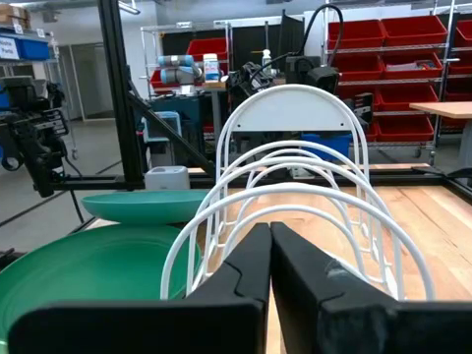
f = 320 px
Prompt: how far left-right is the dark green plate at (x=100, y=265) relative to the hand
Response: 21.4 cm left

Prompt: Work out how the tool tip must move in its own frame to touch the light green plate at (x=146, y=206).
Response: 15.3 cm left, 15.5 cm down, 34.3 cm forward

